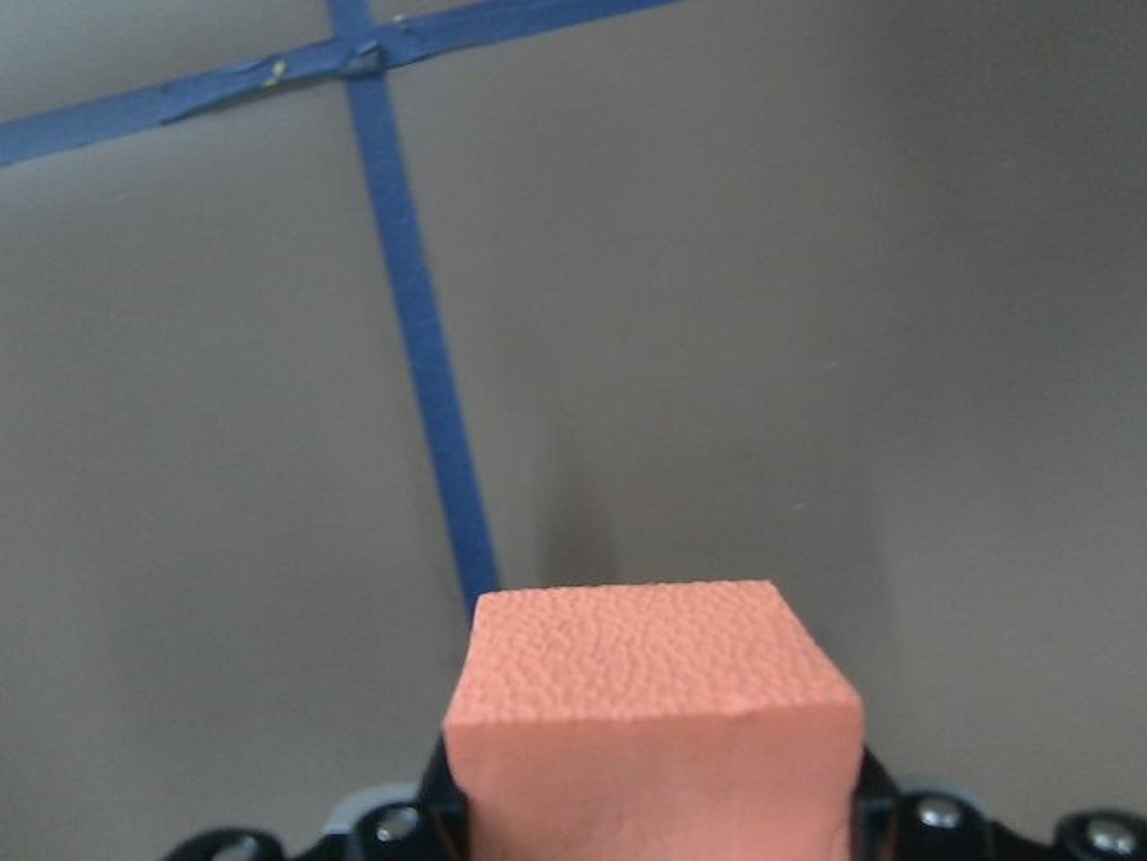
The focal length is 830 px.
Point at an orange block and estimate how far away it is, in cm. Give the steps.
Location: (631, 721)
Opposite edges: (447, 721), (862, 721)
Apparent size = 862 − 447 = 415 px
Actual size ≈ 5.9 cm
Distance = focal length × actual size ÷ apparent size = 830 × 5.9 ÷ 415 = 11.8 cm
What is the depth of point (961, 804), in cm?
11.0
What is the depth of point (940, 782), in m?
0.20
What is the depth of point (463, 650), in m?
0.21
